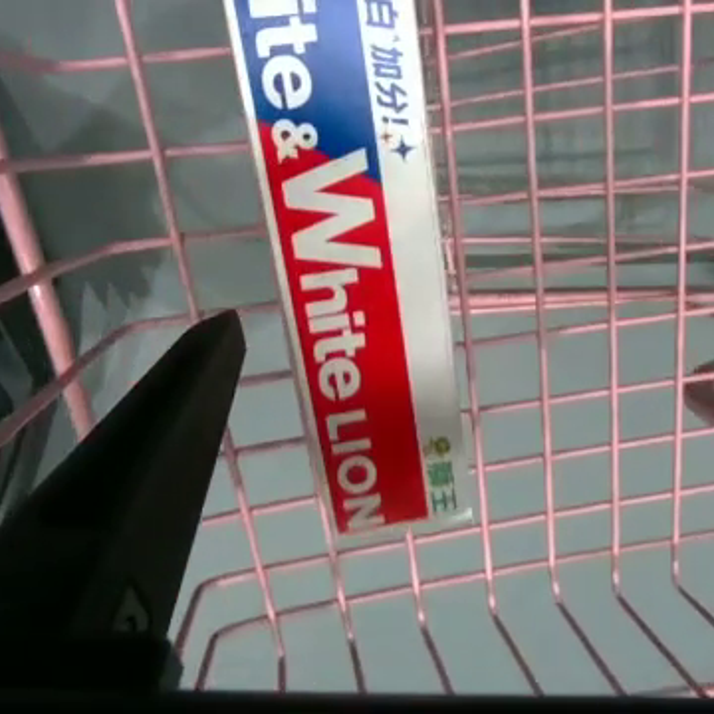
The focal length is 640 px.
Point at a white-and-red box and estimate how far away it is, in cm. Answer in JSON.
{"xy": [324, 50], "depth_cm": 12.1}
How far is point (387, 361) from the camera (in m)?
0.14
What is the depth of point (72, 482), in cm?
8.5
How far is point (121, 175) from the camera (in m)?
0.71
